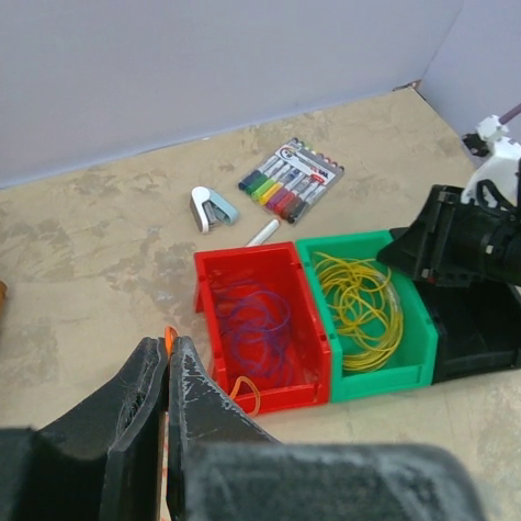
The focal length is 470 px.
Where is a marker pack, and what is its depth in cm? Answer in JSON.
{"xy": [285, 185], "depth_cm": 68.5}
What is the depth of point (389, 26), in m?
0.719
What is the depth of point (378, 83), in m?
0.820
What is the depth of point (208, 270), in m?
0.529
